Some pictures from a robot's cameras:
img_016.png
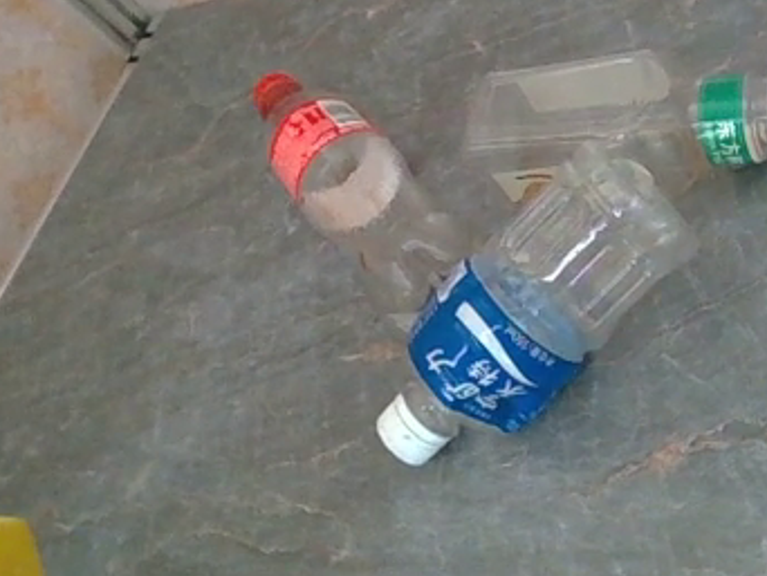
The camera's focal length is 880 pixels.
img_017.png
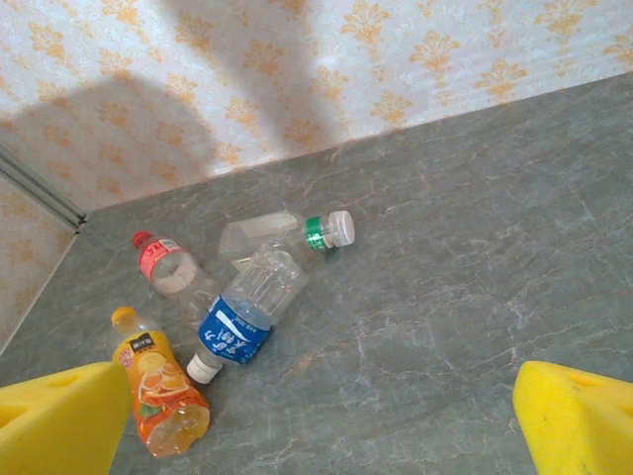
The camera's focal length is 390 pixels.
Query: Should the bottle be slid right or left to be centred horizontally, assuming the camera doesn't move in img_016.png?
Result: left
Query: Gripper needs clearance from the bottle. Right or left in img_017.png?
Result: right
